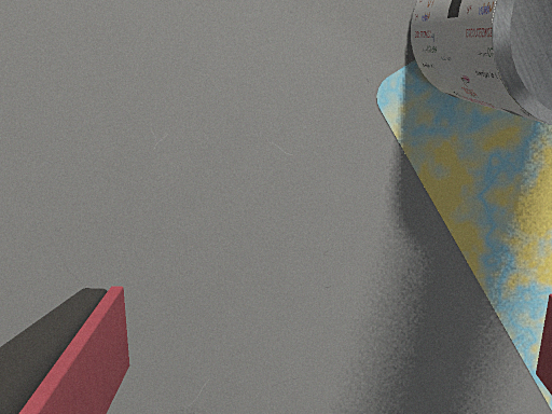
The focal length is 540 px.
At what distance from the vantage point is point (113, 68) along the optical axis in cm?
28.4

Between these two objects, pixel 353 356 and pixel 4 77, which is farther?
pixel 353 356

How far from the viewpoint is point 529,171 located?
12.12 inches

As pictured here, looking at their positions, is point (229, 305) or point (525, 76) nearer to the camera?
point (525, 76)

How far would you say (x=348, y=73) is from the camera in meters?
0.289

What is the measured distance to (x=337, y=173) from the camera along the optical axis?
305 mm

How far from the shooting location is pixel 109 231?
0.310m

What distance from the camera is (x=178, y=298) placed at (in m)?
0.325

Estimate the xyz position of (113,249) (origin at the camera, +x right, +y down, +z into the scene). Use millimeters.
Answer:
(-94, 25, 314)

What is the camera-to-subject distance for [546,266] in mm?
326

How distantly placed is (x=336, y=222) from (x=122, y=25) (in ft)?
0.519

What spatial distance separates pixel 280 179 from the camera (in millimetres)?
305

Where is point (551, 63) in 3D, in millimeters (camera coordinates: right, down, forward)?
(93, -49, 182)

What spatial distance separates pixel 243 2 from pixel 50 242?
17.2 cm

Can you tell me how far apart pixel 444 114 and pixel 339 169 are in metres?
0.065

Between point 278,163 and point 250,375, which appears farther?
point 250,375

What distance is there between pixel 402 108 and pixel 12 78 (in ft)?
0.684
